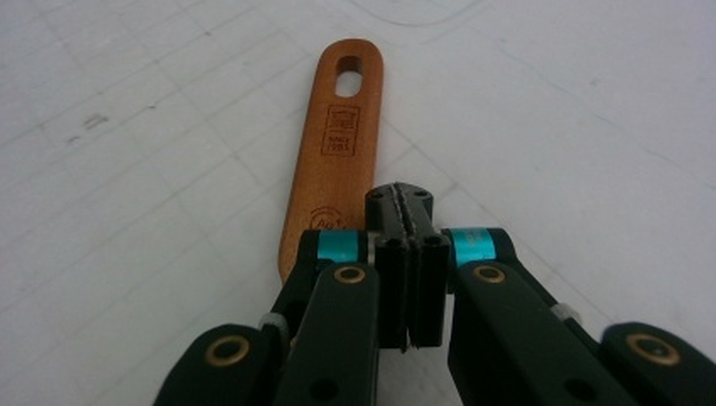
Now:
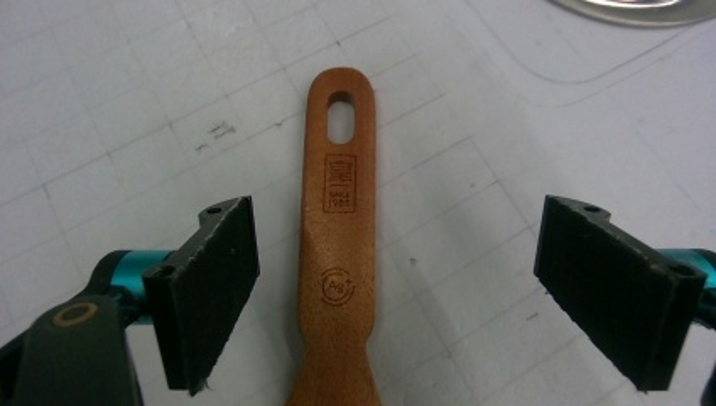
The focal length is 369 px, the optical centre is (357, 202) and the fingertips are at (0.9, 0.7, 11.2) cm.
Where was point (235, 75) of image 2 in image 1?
[109, 75]
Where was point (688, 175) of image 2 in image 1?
[558, 73]
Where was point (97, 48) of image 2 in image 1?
out of view
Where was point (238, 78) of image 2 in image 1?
[112, 77]
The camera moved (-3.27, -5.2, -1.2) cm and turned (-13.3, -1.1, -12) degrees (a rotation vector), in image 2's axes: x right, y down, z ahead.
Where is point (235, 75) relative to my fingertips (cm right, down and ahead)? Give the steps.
Same point in image 1: (109, 75)
Lens distortion: small
Corrected for the turn = (109, 75) rotated by (13.3, 1.1, 12) degrees = (131, -86)
Disparity in y = -86 − 75 = -161 px
Pixels from centre = -86 − 202 = -288 px
Depth = (focal length × move down − pixels from centre × move ahead) ÷ disparity = (369 × (-5.2) − (-288) × (-1.2)) ÷ (-161) = (-1918.8 − 345.6) ÷ (-161) = -2264.4 ÷ (-161) = 14.1 cm
Right of the camera = (x − centre x) × depth ÷ focal length = (235 − 357) × 14.1 ÷ 369 = -4.7 cm
Down from the camera = (y − centre y) × depth ÷ focal length = (75 − 202) × 14.1 ÷ 369 = -4.9 cm
Offset = (right, down, depth) − fingertips = (-4.7, -4.9, 14.1) − (0.9, 0.7, 11.2) = (-5.6, -5.6, 2.9) cm
Between the fingers? no
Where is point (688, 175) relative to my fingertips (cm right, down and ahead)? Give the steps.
Same point in image 1: (558, 73)
Lens distortion: small
Corrected for the turn = (558, 73) rotated by (13.3, 1.1, 12) degrees = (624, 18)
Disparity in y = 18 − 175 = -157 px
Pixels from centre = 18 − 202 = -184 px
Depth = (focal length × move down − pixels from centre × move ahead) ÷ disparity = (369 × (-5.2) − (-184) × (-1.2)) ÷ (-157) = (-1918.8 − 220.8) ÷ (-157) = -2139.6 ÷ (-157) = 13.6 cm
Right of the camera = (x − centre x) × depth ÷ focal length = (688 − 357) × 13.6 ÷ 369 = 12.2 cm
Down from the camera = (y − centre y) × depth ÷ focal length = (175 − 202) × 13.6 ÷ 369 = -1.0 cm
Offset = (right, down, depth) − fingertips = (12.2, -1.0, 13.6) − (0.9, 0.7, 11.2) = (11.3, -1.7, 2.4) cm
Between the fingers? no
